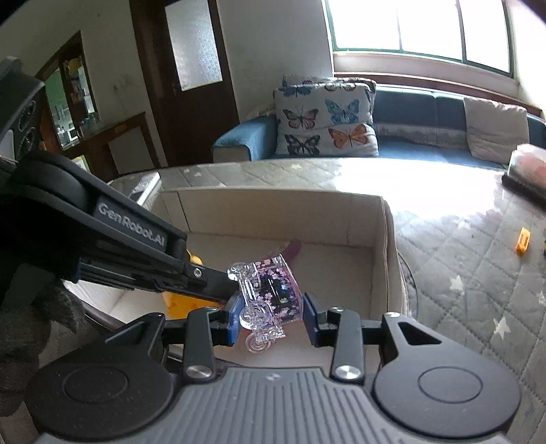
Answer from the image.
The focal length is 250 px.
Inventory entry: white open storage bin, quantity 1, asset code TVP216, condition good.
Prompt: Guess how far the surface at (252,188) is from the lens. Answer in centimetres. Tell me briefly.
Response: 27.0 cm from the camera.

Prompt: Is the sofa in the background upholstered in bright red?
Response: No, the sofa in the background is blue rather than bright red.

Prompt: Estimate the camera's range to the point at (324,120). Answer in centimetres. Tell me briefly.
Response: Approximately 135.9 cm.

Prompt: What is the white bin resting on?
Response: The white bin is resting on a surface covered with a patterned cloth.

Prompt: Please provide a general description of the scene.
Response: A black robotic gripper holds a small patterned item over an open white bin. The bin stands on a surface with a patterned covering, and a sofa with patterned cushions is visible behind it near a window.

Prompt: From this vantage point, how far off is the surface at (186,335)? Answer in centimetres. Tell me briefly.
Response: Depth: 7.3 cm.

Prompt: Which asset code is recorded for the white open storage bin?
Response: The recorded asset code is TVP216.

